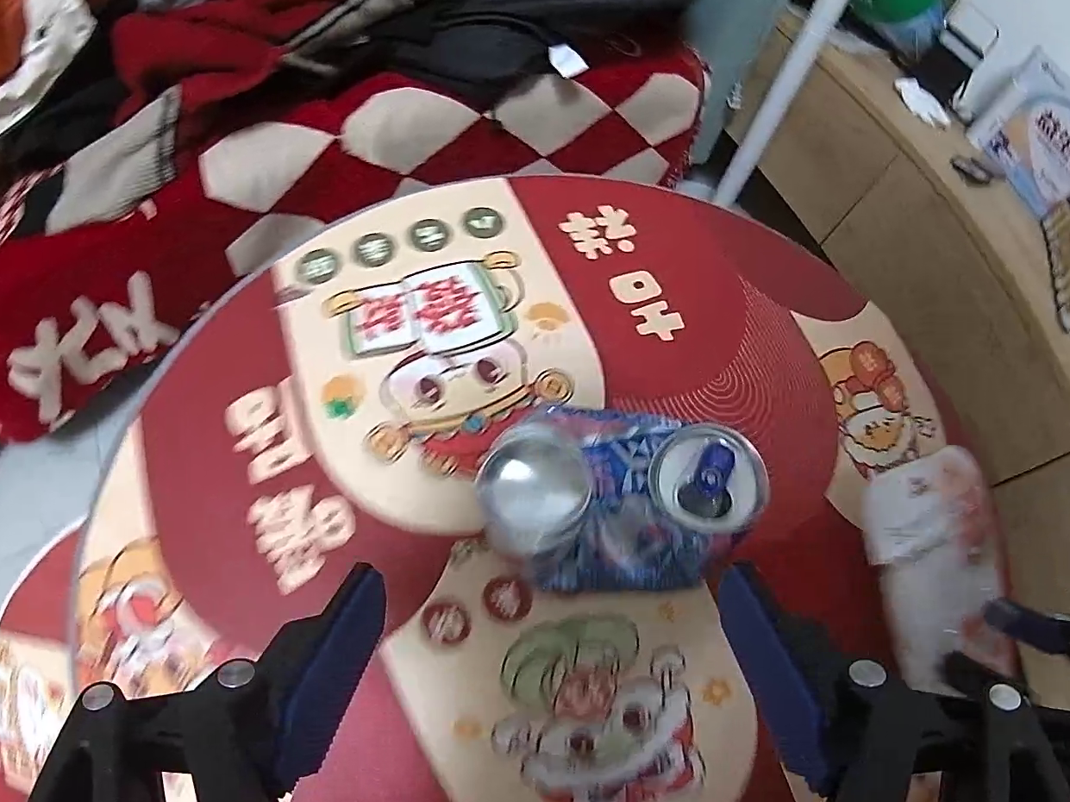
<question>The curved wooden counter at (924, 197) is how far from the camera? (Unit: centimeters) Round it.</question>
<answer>50 centimeters</answer>
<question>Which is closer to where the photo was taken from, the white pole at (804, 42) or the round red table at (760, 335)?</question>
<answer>the round red table</answer>
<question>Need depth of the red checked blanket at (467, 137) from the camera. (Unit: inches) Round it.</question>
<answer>21 inches</answer>
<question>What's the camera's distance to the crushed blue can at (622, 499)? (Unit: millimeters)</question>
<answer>231 millimeters</answer>
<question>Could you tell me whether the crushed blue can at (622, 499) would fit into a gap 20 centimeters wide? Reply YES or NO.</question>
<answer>YES</answer>
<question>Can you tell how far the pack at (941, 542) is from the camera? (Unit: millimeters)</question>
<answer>207 millimeters</answer>
